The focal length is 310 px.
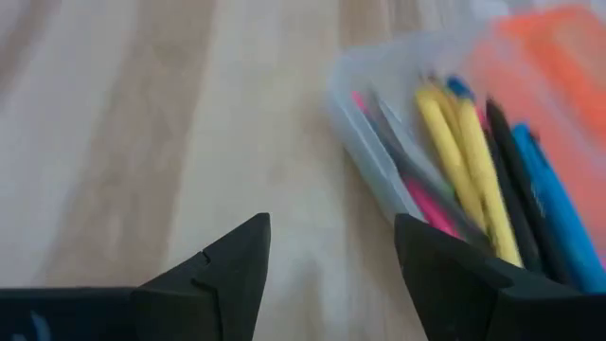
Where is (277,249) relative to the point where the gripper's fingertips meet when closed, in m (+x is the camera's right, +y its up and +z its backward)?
(-0.024, -0.020, -0.043)

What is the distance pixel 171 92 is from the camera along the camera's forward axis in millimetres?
175

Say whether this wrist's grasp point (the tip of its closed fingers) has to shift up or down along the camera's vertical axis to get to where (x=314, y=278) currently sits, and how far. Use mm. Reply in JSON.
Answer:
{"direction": "down", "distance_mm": 34}

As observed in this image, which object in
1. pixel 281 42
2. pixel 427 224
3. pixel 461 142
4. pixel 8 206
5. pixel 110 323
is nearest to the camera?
pixel 110 323

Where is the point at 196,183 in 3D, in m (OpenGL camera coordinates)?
(-0.055, -0.005, -0.157)

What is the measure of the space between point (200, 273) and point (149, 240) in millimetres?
92

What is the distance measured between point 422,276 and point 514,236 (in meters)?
0.111

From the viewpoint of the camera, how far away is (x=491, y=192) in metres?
0.166

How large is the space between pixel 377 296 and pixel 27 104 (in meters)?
0.200

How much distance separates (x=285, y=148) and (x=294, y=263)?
64 millimetres

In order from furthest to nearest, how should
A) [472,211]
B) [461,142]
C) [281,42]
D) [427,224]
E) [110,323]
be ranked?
[281,42] → [461,142] → [472,211] → [427,224] → [110,323]

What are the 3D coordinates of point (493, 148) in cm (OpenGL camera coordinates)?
(11.8, 1.5, -19.1)

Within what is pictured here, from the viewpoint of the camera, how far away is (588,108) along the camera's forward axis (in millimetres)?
246

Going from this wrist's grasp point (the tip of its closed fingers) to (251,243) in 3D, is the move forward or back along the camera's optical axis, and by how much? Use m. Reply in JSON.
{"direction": "back", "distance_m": 0.028}

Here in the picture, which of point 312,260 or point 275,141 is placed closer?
point 312,260

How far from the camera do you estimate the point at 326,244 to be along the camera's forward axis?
0.159m

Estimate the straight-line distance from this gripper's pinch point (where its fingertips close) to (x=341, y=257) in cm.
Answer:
5.6

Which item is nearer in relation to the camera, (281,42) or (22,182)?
(22,182)

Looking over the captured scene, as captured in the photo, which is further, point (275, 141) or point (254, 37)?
point (254, 37)

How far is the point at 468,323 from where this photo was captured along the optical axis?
0.218 feet

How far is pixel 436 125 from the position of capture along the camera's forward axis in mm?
194

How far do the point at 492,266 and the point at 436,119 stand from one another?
5.70 inches

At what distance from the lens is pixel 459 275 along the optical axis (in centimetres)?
6.9

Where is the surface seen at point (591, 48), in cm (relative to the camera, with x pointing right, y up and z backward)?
(24.3, 10.5, -26.0)

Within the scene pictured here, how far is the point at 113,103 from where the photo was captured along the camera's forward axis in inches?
6.44

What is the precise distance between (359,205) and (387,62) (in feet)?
0.299

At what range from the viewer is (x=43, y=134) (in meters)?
0.148
